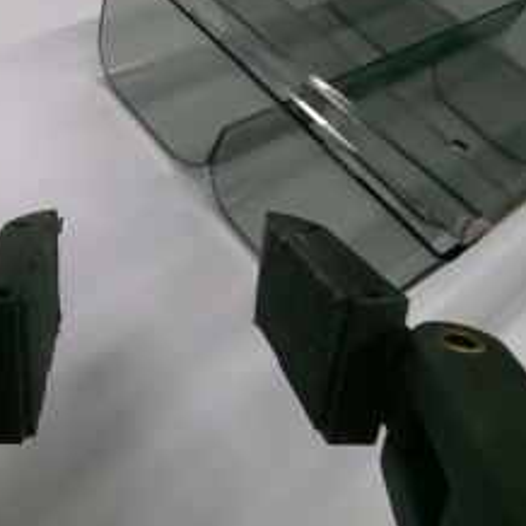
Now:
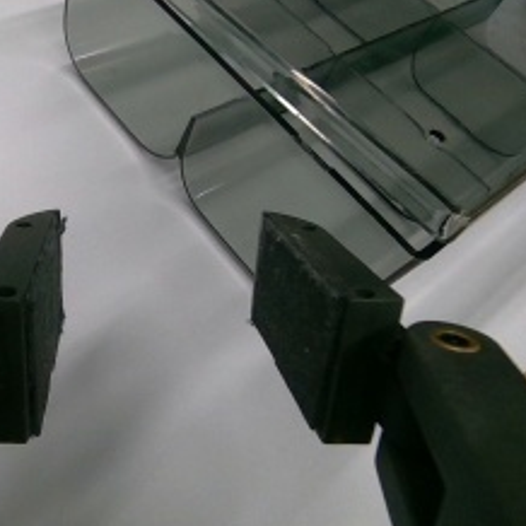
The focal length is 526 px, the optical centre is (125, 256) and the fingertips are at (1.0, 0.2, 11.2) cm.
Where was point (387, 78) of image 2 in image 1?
[409, 88]
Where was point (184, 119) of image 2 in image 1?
[215, 129]
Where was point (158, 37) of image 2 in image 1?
[188, 50]
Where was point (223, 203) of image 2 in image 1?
[251, 209]
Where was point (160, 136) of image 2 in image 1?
[192, 145]
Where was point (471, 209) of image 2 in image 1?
[492, 214]
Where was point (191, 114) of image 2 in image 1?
[222, 125]
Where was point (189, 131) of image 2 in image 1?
[220, 141]
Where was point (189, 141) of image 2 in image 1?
[219, 150]
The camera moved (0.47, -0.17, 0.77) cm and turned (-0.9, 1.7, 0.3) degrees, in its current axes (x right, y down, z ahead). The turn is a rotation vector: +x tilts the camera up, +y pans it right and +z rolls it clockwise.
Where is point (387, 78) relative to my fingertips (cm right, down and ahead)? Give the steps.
In image 1: (409, 88)
Lens distortion: small
Without the rotation = (409, 88) rotated by (0.9, -1.7, -0.3) degrees = (390, 80)
Parallax in x = 390 - 387 = 3 px, too small to triangulate
Depth by eye: about 19.5 cm
Right of the camera = (x - centre x) * depth / focal length = (387 - 125) * 19.5 / 526 = 9.7 cm
Down from the camera = (y - centre y) * depth / focal length = (78 - 256) * 19.5 / 526 = -6.6 cm
From the fingertips = (right, down, depth) - fingertips = (9.7, -6.6, 19.5) - (1.0, 0.2, 11.2) = (8.7, -6.8, 8.3) cm
Between the fingers? no
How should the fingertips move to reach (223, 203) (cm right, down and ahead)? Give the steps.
In image 1: (251, 209)
Lens distortion: small
Without the rotation = (251, 209) rotated by (0.9, -1.7, -0.3) degrees = (235, 200)
Parallax in x = 235 - 223 = 12 px
Pixels from centre = 235 - 125 = 110 px
Depth = (focal length * move right - pixels from centre * move ahead) / parallax = (526 * 0.47 - 110 * 0.77) / 12 = (247.22 - 84.7) / 12 = 162.52 / 12 = 13.5 cm
Right of the camera = (x - centre x) * depth / focal length = (223 - 125) * 13.5 / 526 = 2.5 cm
Down from the camera = (y - centre y) * depth / focal length = (203 - 256) * 13.5 / 526 = -1.4 cm
From the fingertips = (right, down, depth) - fingertips = (2.5, -1.4, 13.5) - (1.0, 0.2, 11.2) = (1.5, -1.6, 2.3) cm
Between the fingers? no
